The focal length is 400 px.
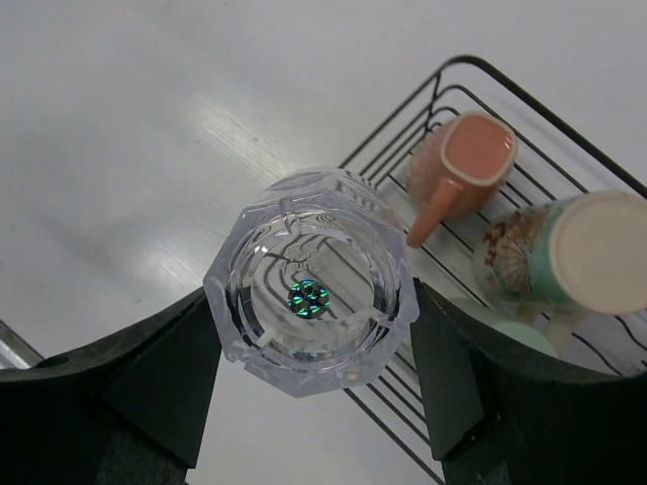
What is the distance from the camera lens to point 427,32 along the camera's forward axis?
16.54 inches

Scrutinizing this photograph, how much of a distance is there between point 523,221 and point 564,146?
0.173 metres

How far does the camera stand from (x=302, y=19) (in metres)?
0.430

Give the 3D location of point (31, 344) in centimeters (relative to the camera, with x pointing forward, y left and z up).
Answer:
(41.9, 31.9, -11.0)

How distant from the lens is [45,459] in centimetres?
6.0

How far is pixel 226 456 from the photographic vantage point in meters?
0.396

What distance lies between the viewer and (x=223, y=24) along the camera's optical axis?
43.5 centimetres

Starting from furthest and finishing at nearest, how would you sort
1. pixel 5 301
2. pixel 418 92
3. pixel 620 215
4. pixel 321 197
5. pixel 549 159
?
pixel 5 301, pixel 549 159, pixel 418 92, pixel 620 215, pixel 321 197

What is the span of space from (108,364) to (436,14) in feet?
1.520

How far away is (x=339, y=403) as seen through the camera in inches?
15.48

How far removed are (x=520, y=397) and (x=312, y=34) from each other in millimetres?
445

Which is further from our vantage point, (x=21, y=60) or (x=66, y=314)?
(x=21, y=60)

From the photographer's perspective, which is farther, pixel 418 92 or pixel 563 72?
pixel 563 72

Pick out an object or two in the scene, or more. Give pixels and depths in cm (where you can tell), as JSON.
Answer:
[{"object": "clear faceted glass", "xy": [303, 237]}, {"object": "pinkish mug", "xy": [470, 163], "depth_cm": 27.9}]

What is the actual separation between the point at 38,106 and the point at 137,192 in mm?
157

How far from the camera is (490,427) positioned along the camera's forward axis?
0.239 ft

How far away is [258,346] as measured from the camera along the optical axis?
11.8 centimetres

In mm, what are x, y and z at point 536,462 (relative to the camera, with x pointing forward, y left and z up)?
(61, -32, -35)
